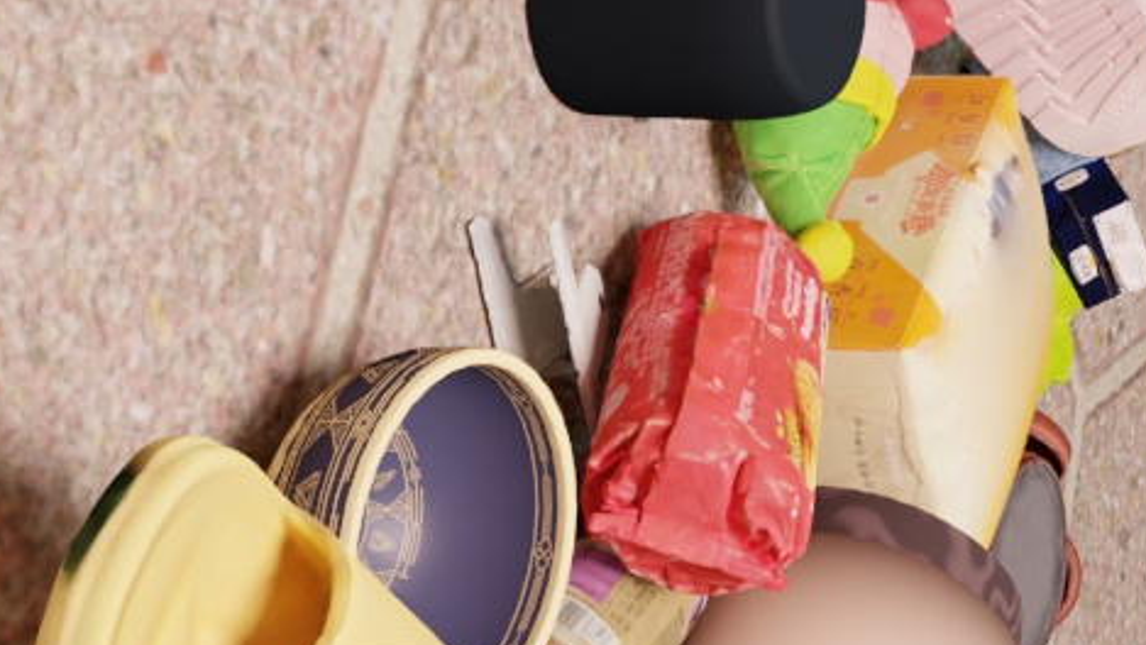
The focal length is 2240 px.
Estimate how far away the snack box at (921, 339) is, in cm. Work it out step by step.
Endpoints: (981, 75), (954, 528)
Actual span ≈ 19.5 cm
Span in the image = √((981 - 954)² + (528 - 75)²) = 454 px
Depth = focal length · actual span / span in the image = 2240 · 19.5 / 454 = 96.2 cm
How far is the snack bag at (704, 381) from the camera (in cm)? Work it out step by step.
Endpoints: (759, 219), (675, 590)
Actual span ≈ 13.2 cm
Span in the image = √((759 - 675)² + (590 - 219)²) = 380 px
Depth = focal length · actual span / span in the image = 2240 · 13.2 / 380 = 77.8 cm
